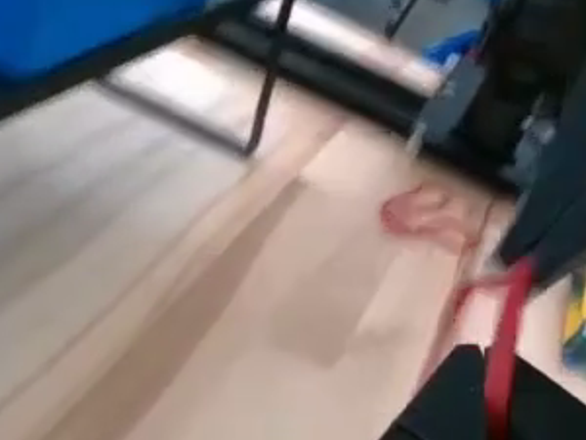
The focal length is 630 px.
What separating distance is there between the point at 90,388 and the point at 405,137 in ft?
1.136

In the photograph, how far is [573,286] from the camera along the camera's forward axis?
0.440 m

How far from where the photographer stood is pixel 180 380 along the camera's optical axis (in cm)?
32.0

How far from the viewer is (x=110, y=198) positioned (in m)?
0.412

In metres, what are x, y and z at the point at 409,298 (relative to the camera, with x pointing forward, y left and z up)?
(0.400, -0.075, -0.050)

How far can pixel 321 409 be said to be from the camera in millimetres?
321

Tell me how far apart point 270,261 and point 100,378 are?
0.125 meters

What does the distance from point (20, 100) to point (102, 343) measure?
13.5 centimetres

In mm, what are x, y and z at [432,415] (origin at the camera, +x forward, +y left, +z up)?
(74, -17, -24)

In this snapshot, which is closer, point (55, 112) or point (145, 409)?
point (145, 409)

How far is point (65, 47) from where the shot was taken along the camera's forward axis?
0.245 meters

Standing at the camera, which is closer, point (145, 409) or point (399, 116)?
point (145, 409)

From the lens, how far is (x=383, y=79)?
1.961ft

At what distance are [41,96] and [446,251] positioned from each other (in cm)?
28.8

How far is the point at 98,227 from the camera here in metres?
0.391

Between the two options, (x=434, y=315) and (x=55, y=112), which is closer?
(x=434, y=315)

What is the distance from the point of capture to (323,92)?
22.65 inches

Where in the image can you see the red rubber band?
[495, 352]
